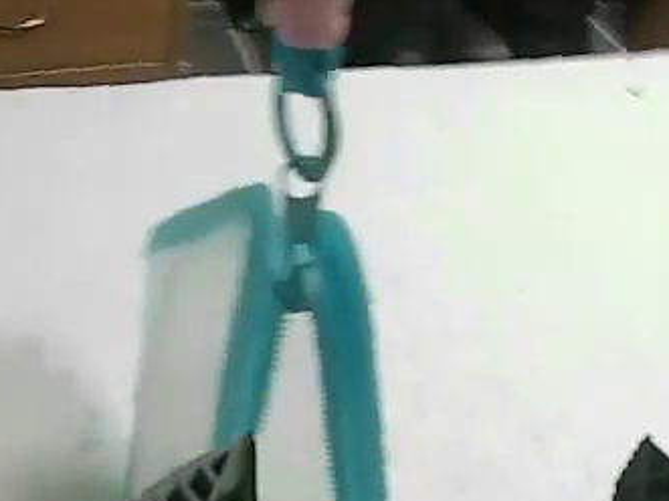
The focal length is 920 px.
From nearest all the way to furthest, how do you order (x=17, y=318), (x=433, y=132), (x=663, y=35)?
(x=17, y=318) < (x=433, y=132) < (x=663, y=35)

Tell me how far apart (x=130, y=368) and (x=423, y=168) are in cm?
20.6

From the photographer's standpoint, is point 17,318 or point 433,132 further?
point 433,132

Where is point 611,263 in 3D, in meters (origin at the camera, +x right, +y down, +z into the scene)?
(0.146, 0.007, 0.494)

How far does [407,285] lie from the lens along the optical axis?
17.93 inches

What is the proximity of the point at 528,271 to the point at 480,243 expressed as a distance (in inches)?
1.12

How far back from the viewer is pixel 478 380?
0.428m

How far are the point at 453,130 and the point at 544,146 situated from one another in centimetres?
5.5

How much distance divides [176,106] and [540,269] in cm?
21.3

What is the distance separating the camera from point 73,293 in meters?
0.411

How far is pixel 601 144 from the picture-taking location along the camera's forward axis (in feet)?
1.833

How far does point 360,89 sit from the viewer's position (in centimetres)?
54.6

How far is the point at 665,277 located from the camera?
0.495 meters

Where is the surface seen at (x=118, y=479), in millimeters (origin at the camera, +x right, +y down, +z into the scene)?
(-86, 91, 362)

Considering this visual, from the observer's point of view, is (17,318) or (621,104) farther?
(621,104)

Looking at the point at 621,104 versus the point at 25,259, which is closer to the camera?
the point at 25,259

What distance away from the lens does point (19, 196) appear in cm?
44.0

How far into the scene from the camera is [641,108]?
59.1 centimetres

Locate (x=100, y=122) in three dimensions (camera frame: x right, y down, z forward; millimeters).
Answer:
(-124, -68, 483)

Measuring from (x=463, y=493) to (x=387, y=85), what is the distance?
260mm

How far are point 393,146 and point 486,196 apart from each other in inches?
2.31

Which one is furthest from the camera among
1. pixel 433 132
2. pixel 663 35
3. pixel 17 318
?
pixel 663 35

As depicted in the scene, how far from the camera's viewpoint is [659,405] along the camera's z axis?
44.1 centimetres
